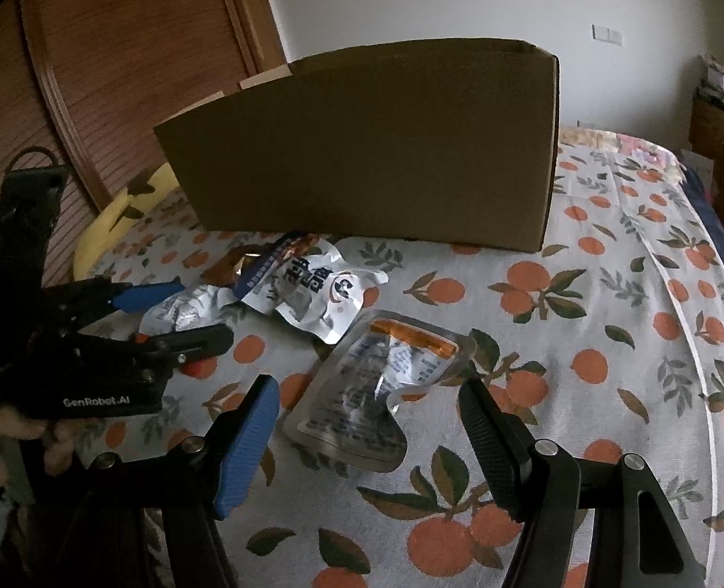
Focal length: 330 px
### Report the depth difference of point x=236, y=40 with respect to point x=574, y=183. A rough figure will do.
Estimated 575 millimeters.

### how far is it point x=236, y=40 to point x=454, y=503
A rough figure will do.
Roughly 1292 millimeters in a straight line.

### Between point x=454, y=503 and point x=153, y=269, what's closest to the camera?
Point x=454, y=503 is in front.

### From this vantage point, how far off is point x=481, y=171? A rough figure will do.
The camera is 163 millimeters from point x=481, y=171.

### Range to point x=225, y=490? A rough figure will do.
Depth: 64 millimeters.

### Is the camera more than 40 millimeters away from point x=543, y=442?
Yep.

